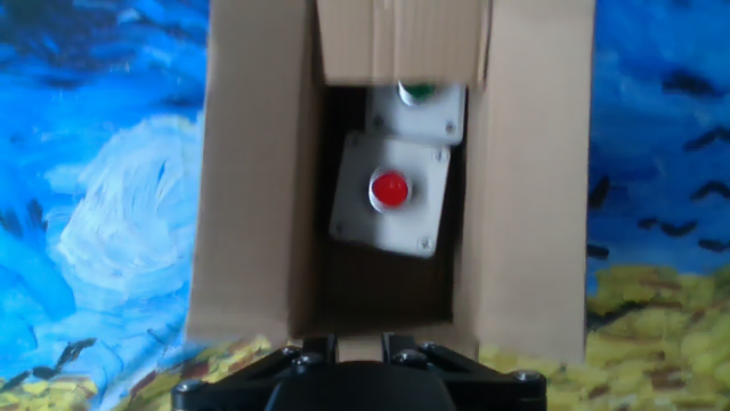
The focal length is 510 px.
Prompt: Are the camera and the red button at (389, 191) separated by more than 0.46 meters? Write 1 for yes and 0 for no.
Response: 0

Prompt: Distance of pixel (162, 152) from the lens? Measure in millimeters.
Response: 445 millimeters

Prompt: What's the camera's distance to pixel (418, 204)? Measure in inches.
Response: 13.6 inches

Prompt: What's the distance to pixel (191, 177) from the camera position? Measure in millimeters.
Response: 442 millimeters

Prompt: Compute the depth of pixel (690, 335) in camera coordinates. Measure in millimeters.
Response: 418 millimeters

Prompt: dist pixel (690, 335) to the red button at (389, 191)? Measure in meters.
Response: 0.284 meters

